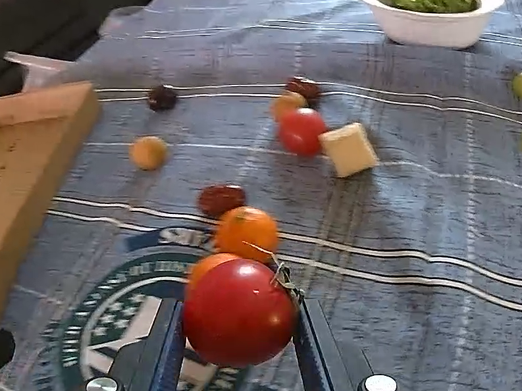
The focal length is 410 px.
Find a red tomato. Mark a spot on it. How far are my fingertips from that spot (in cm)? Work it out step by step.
Where the fingertips would meet: at (240, 317), depth ≈ 12.9 cm
Red tomato: at (239, 318), depth ≈ 10.5 cm
Ahead = object depth - fingertip depth = 10.5 - 12.9 = -2.4 cm
Right of the fingertips ≈ 0.0 cm
Down from the fingertips ≈ -0.7 cm
Straight-line distance = √(ahead² + right² + down²) = √((-2.4)² + 0.0² + (-0.7)²) = 2.5 cm
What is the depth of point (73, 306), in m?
0.237
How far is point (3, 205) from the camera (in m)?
0.324
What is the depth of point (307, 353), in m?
0.096
